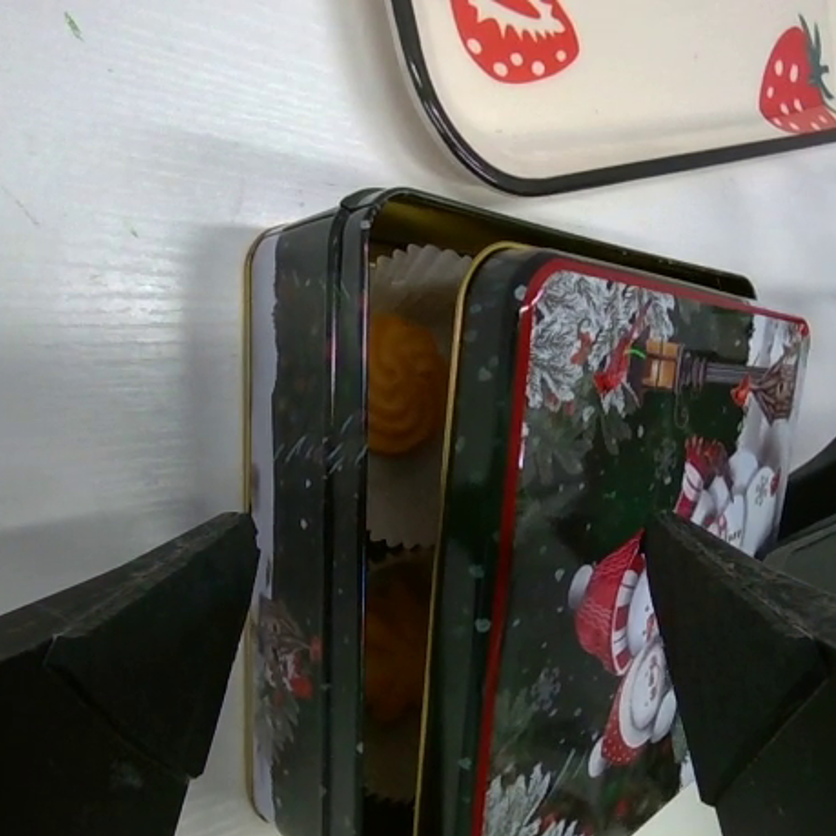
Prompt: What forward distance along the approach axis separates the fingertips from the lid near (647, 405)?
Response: 3.9 centimetres in the pointing direction.

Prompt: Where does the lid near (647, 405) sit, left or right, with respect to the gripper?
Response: For the lid near (647, 405), it's right.

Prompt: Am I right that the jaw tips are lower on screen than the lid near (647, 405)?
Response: Yes.

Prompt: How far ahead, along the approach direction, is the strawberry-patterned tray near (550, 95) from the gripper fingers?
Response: Still 17.1 centimetres.

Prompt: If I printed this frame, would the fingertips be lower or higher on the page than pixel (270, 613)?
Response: The fingertips are higher in the frame.

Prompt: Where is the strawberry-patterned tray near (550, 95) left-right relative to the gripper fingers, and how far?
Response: Around 3.2 centimetres to the right.

